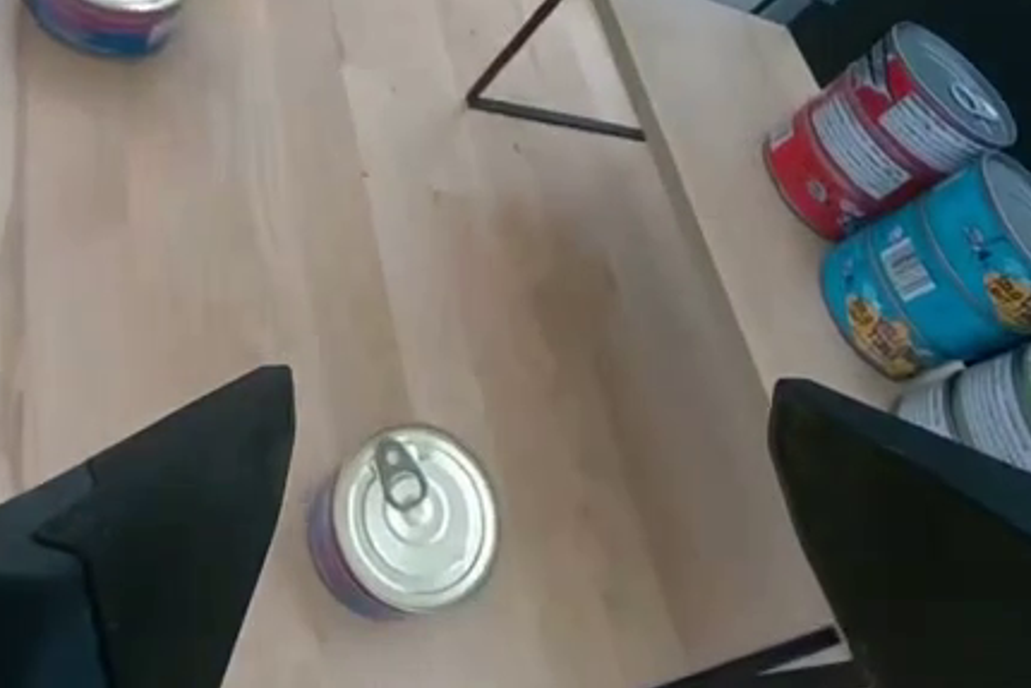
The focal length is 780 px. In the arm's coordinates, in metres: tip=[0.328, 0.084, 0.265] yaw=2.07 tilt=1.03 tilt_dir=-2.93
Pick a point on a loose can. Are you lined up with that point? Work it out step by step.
Loose can: pixel (406, 518)
Going straight down, the gripper lands at: (200, 661)
Error right in the image ≈ 0.074 m
Error up in the image ≈ 0.059 m
Image right, in the arm's axes = (cos(yaw), sin(yaw)) = (cos(2.07), sin(2.07)) = (-0.479, 0.878)
Image up, in the arm's axes = (-sin(yaw), cos(yaw)) = (-0.878, -0.479)
Move = error right × image right + error up × image up = 0.074 × (-0.479, 0.878) + 0.059 × (-0.878, -0.479) = (-0.087, 0.037) m
New position = tip + move = (0.328, 0.084) + (-0.087, 0.037) = (0.241, 0.121) m
Distance to move = √((-0.087)² + 0.037²) = 0.095 m
Lined up (within 0.02 m)? 0.095 ≥ 0.02, so no
